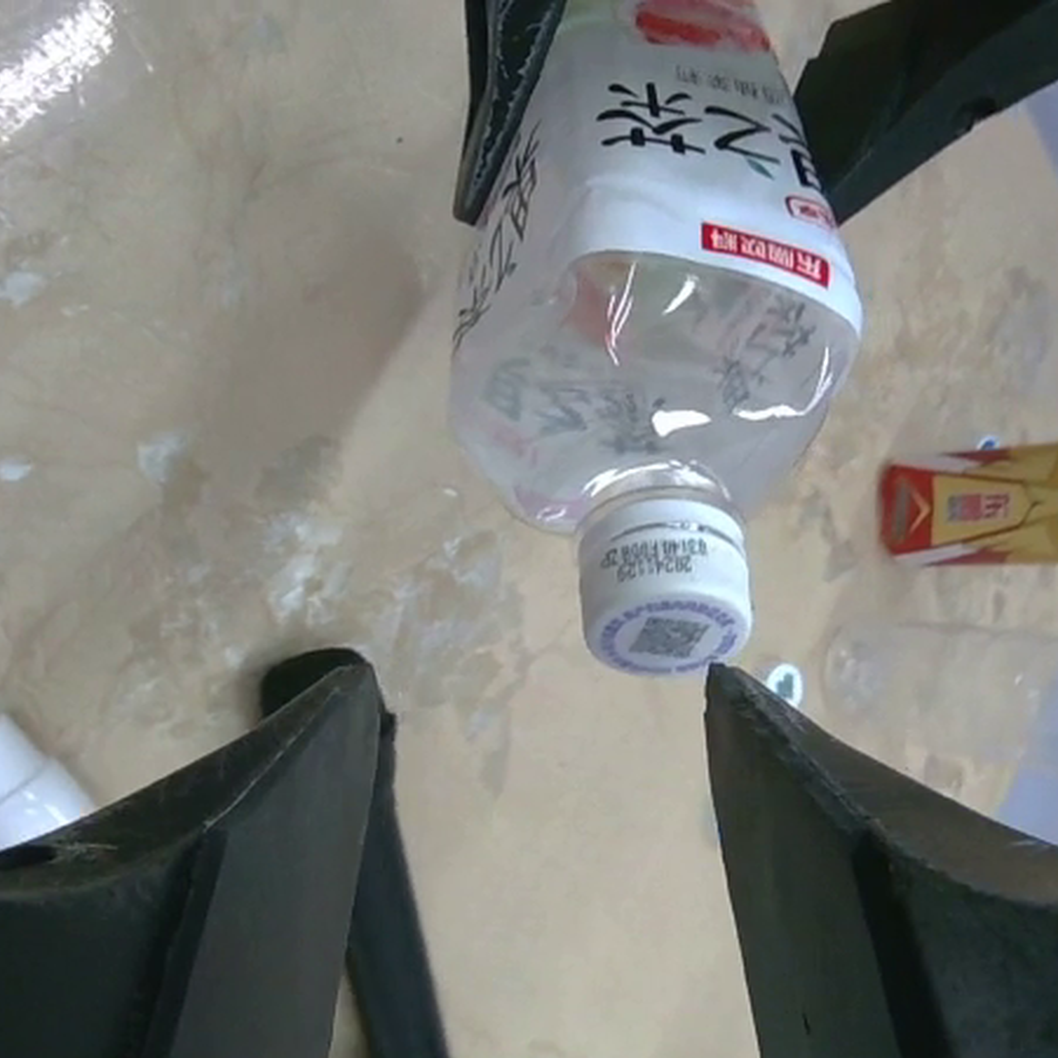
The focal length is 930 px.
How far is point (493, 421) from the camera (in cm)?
18.8
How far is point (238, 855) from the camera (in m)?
0.08
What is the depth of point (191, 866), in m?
0.07
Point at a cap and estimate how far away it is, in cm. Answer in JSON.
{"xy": [662, 564], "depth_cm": 15.6}
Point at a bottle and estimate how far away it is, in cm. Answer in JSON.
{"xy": [658, 334], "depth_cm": 16.7}
